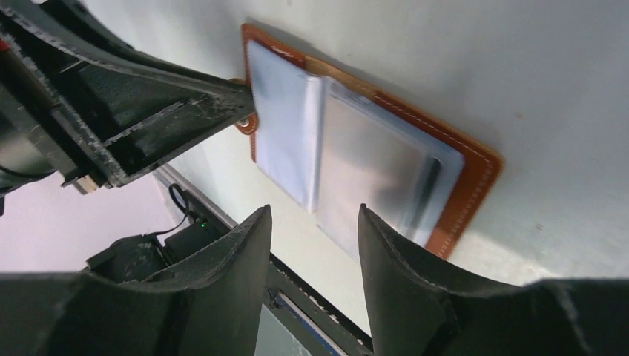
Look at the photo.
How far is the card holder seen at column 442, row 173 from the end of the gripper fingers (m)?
0.060 m
